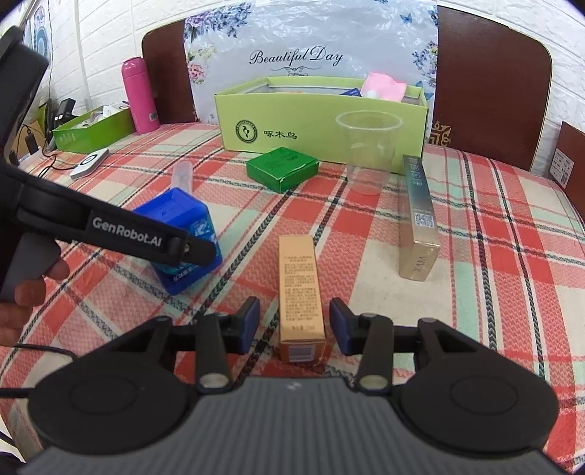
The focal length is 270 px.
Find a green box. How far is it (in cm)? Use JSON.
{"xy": [281, 168], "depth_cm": 29.1}
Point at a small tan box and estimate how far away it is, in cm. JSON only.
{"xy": [301, 312], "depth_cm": 14.4}
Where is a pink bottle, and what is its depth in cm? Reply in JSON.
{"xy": [135, 75], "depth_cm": 46.2}
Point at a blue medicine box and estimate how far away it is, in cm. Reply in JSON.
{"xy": [175, 208], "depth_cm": 18.4}
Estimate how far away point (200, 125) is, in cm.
51.8
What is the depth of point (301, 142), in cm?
33.3
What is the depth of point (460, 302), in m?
0.17
